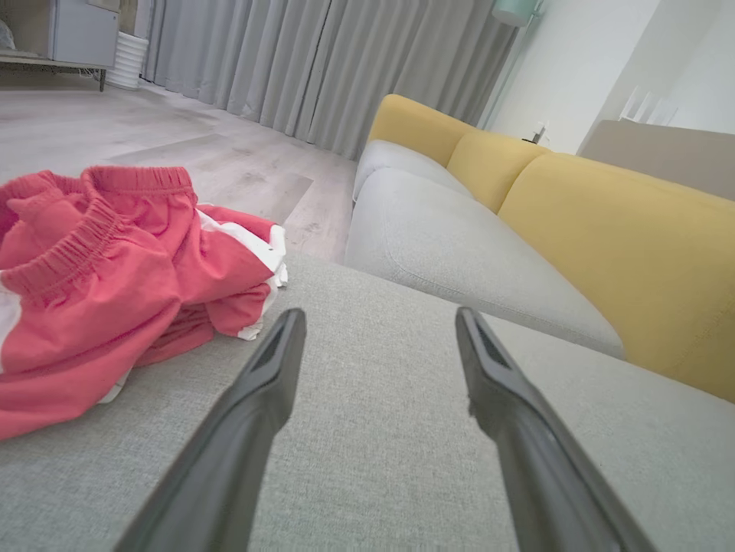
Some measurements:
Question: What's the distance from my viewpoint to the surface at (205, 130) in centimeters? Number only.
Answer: 258

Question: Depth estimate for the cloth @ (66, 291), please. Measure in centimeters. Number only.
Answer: 18

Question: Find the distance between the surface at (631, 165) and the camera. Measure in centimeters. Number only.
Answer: 146

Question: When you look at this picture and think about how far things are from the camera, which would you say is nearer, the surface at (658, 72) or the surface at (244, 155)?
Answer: surface at (658, 72)

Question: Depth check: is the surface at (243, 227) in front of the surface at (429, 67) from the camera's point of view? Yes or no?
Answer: Yes.

